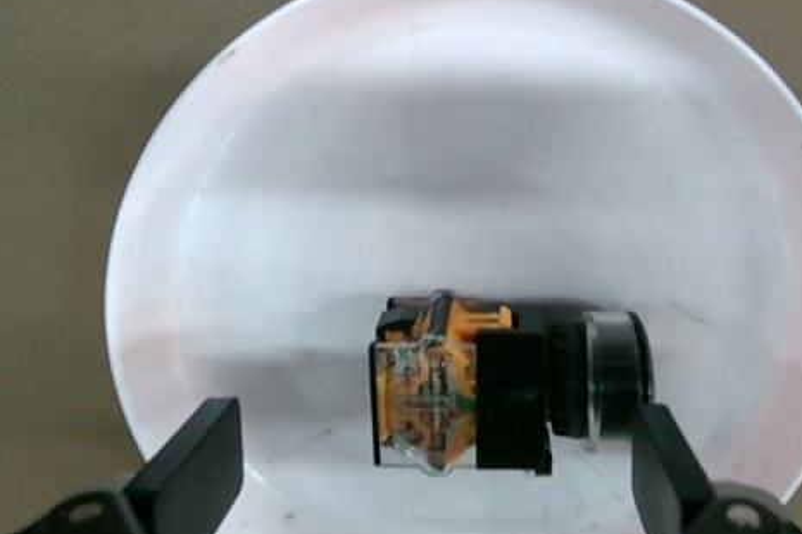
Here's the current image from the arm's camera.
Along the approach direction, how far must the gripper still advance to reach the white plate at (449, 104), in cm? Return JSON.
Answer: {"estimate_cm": 1.3}
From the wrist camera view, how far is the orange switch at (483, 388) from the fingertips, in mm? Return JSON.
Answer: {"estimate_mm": 17}
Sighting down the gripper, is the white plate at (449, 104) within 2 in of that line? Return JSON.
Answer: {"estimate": false}
